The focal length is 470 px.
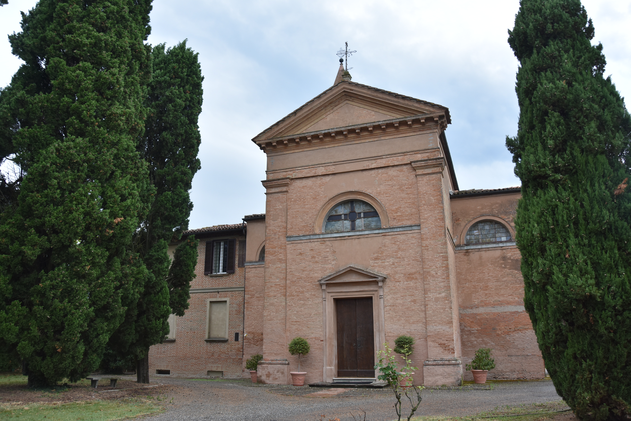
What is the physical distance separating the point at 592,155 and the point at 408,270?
747cm

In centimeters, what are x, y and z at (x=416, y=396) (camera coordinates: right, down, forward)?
(234, 429, 1077)

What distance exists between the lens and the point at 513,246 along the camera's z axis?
54.2 ft

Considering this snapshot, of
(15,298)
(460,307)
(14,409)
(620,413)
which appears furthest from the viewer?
(460,307)

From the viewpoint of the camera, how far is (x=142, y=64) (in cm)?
1268

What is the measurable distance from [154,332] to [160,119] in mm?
6270

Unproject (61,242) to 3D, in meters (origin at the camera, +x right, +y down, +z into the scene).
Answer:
(-5.32, 0.68, 9.77)

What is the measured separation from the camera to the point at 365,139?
51.4 ft

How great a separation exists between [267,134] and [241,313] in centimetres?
815

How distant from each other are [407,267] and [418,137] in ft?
14.1

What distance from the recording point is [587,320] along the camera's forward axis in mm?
6543

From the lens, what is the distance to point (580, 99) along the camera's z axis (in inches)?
298

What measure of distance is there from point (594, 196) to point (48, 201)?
33.1 ft

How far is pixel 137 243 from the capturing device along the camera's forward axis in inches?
521

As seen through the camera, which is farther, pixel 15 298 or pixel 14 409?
pixel 15 298

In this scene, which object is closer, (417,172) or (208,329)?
(417,172)

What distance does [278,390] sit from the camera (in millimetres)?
12719

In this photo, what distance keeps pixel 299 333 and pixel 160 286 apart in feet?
15.1

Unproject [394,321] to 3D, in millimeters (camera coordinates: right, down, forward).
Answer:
(2349, 3313, 13867)

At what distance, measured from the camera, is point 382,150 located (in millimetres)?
15422

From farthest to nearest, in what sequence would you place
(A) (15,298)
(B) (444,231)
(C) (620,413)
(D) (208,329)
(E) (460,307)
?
(D) (208,329) > (E) (460,307) > (B) (444,231) > (A) (15,298) > (C) (620,413)

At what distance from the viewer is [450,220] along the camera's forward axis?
16.8 meters
